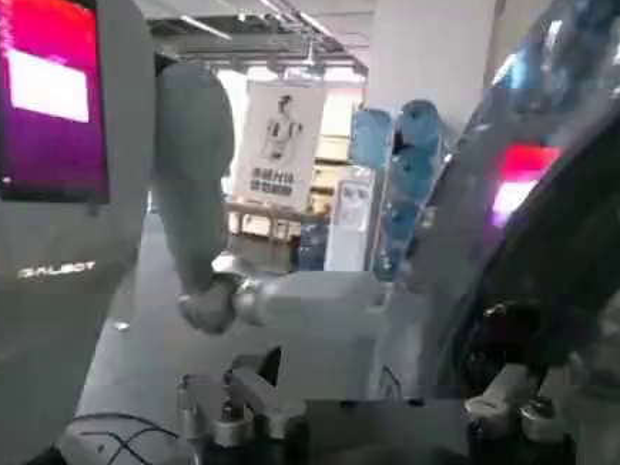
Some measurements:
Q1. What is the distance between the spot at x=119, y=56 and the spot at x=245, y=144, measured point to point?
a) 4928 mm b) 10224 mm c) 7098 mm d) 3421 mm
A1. d

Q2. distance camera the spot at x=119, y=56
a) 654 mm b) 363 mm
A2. b

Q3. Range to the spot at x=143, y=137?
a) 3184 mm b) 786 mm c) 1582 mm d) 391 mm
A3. d

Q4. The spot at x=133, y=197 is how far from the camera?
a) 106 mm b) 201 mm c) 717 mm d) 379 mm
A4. d

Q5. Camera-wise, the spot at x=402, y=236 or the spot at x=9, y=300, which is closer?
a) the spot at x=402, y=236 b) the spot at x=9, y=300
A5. b

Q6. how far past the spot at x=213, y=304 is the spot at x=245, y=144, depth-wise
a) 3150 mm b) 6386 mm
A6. a

